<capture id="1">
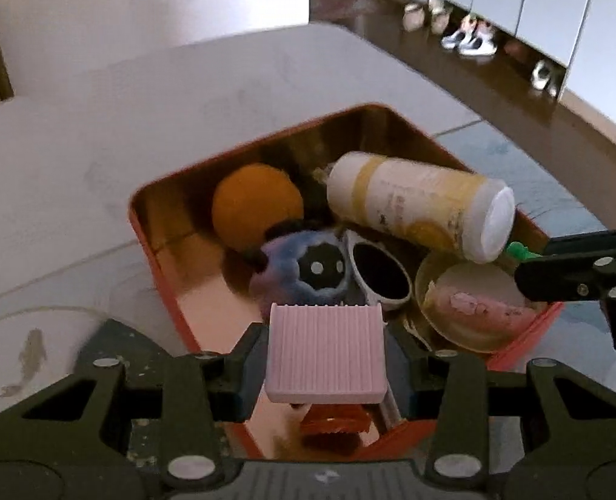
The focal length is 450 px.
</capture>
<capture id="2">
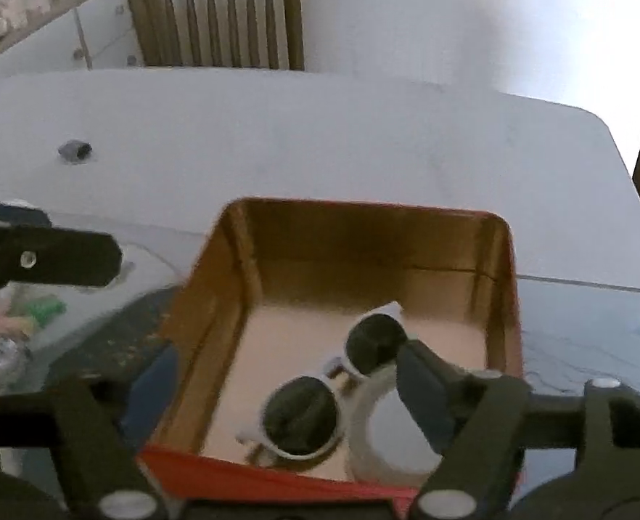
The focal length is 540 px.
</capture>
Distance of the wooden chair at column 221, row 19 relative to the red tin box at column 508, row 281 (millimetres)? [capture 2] approx. 1142 mm
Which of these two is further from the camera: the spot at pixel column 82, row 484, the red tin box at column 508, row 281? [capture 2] the red tin box at column 508, row 281
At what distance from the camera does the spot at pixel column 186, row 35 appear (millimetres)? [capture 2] approx. 1248 mm
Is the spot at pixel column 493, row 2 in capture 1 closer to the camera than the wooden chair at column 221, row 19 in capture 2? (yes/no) no
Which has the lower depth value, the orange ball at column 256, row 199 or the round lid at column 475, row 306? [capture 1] the round lid
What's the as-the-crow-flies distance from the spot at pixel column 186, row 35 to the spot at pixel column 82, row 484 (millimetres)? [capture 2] approx. 1361 mm
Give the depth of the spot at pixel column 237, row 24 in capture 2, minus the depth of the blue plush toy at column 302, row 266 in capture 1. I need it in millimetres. 991 mm
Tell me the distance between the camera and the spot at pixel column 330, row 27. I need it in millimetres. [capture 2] approx. 1213 mm
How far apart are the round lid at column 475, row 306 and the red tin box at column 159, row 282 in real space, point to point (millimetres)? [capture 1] approx. 158 mm
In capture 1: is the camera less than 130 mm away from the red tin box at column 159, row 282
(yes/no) no
